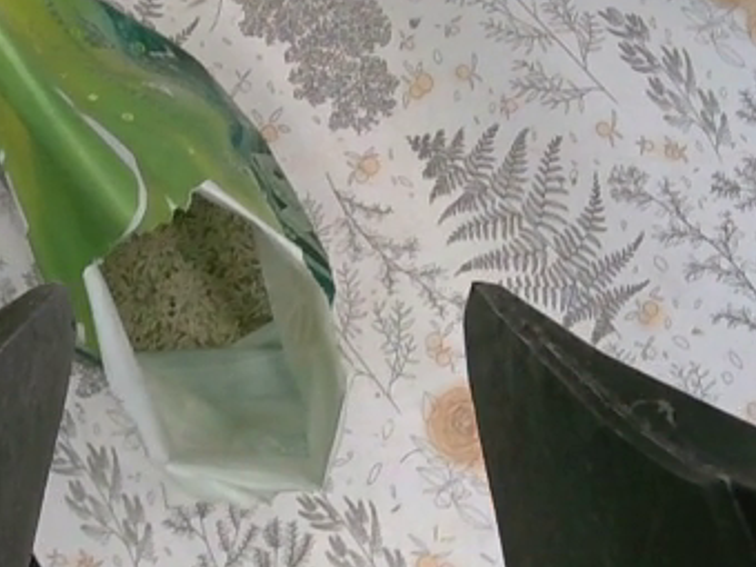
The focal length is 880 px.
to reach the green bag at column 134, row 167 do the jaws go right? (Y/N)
N.
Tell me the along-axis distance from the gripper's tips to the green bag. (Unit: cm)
Approx. 6.5 cm.
